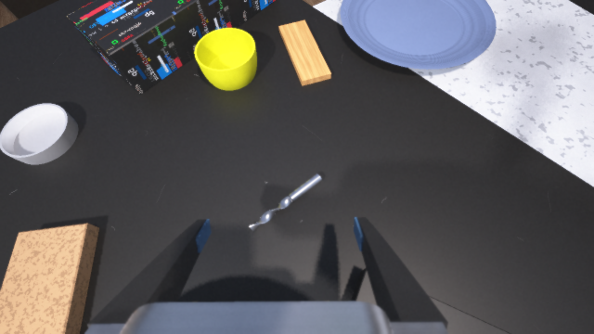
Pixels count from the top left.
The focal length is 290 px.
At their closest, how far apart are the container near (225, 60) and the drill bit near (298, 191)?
Approximately 4.2 inches
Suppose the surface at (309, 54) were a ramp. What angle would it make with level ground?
Approximately 0°
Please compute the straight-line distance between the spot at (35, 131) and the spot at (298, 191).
Approximately 9.0 inches
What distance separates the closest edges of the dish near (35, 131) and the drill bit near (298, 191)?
Approximately 6.6 inches
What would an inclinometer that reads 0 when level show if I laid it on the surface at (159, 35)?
Approximately 90°
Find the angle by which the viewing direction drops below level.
Approximately 63°
